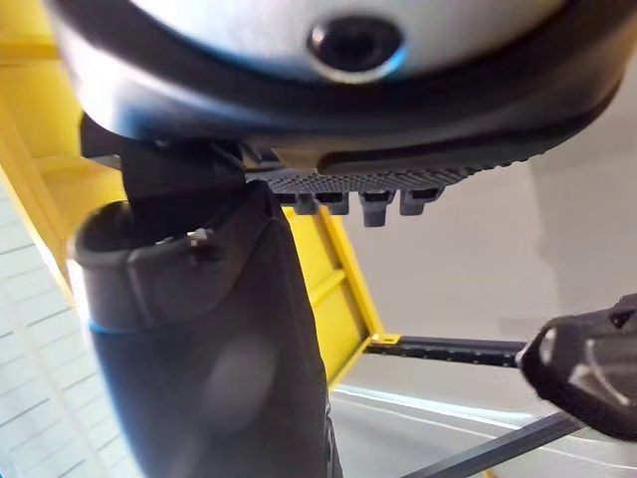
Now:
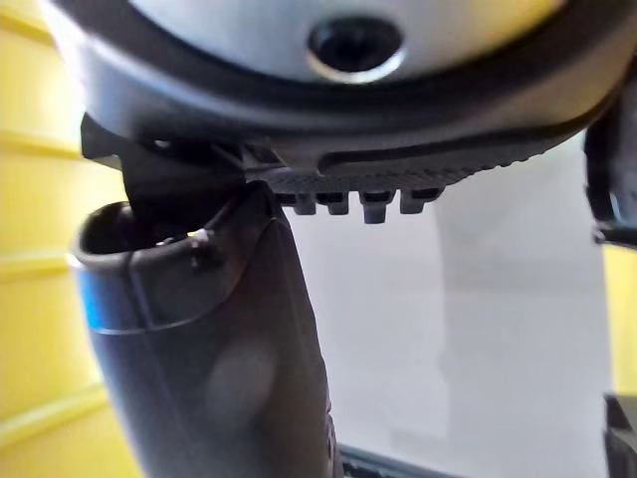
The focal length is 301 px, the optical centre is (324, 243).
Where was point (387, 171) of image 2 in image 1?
on the gripper
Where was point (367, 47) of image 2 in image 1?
on the gripper
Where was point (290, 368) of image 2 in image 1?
on the gripper
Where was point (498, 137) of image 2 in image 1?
on the gripper
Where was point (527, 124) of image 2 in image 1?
on the gripper
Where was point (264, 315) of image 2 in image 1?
on the gripper
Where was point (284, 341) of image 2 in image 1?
on the gripper
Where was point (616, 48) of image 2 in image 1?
on the gripper
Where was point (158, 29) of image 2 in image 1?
on the gripper
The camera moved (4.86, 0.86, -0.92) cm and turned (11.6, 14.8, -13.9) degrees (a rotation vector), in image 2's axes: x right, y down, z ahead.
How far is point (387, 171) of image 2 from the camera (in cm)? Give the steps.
Same point in image 1: it moves with the camera, so can't triangulate
Depth by eye ≈ 7.1 cm
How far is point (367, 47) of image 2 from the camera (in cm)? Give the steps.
Same point in image 1: it moves with the camera, so can't triangulate
Depth by eye ≈ 4.8 cm
